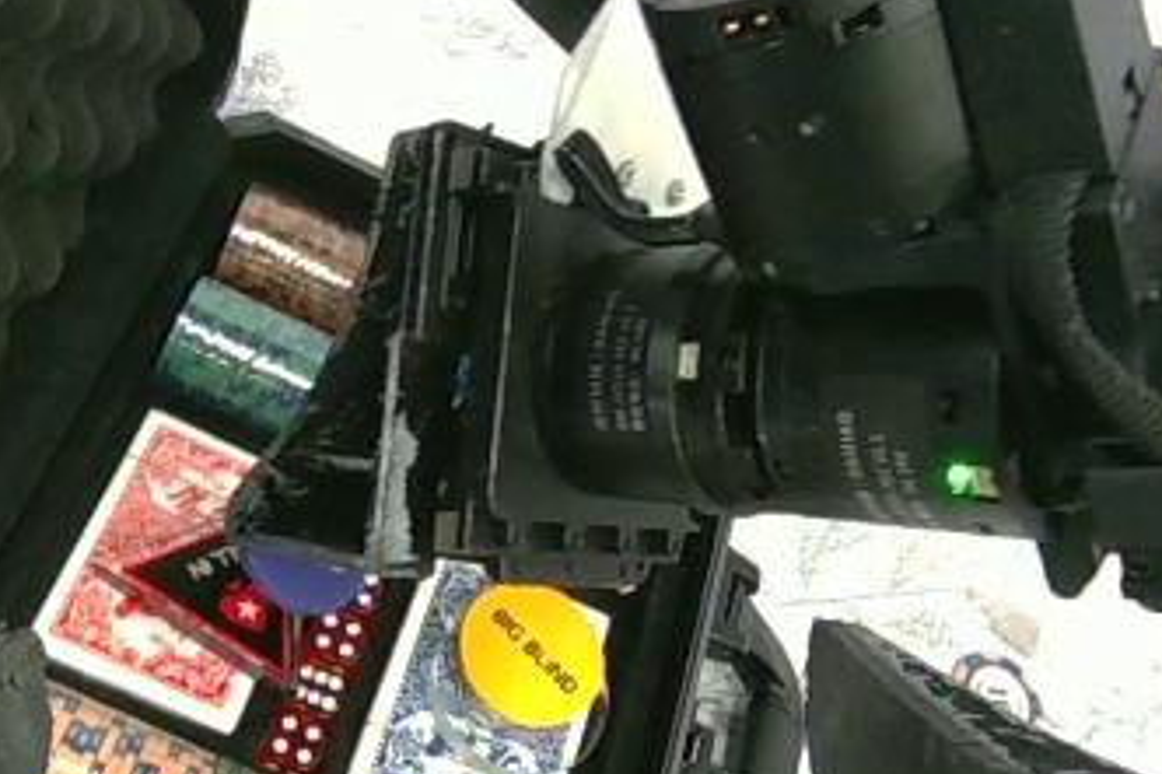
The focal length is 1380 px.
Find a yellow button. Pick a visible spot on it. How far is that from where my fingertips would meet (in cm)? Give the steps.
Where the fingertips would meet: pixel (422, 672), depth ~ 14.9 cm
Yellow button: pixel (533, 660), depth ~ 42.8 cm
Ahead = object depth - fingertip depth = 42.8 - 14.9 = 27.9 cm
Right of the fingertips ~ 3.1 cm
Down from the fingertips ~ 3.3 cm
Distance = sqrt(ahead**2 + right**2 + down**2) = sqrt(27.9**2 + 3.1**2 + 3.3**2) = 28.3 cm
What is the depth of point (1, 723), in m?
0.134
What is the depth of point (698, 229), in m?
0.315
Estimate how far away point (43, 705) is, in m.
0.152
